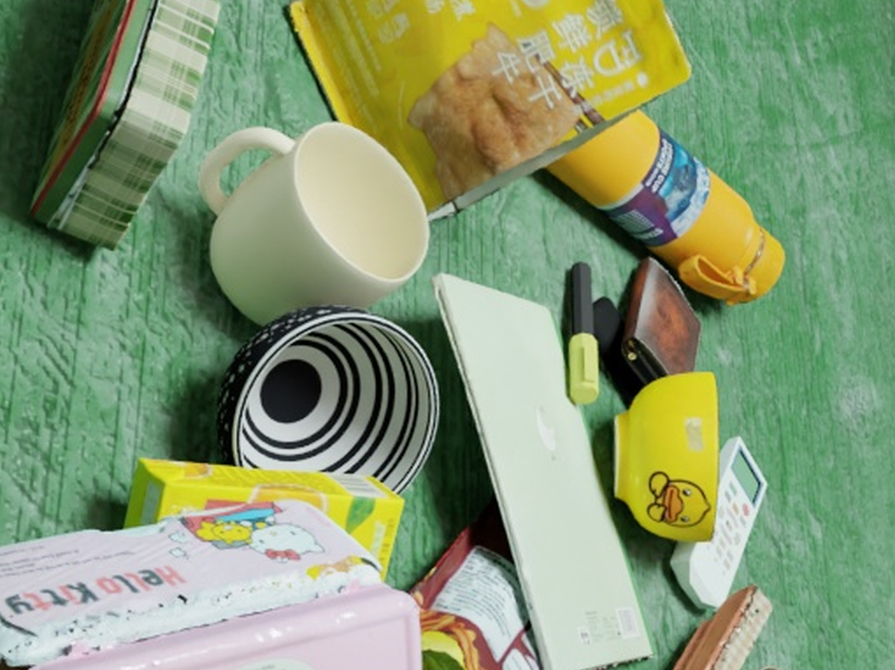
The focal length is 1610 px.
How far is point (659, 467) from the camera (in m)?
1.069
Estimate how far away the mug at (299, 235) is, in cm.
88.9
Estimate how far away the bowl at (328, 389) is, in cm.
87.0
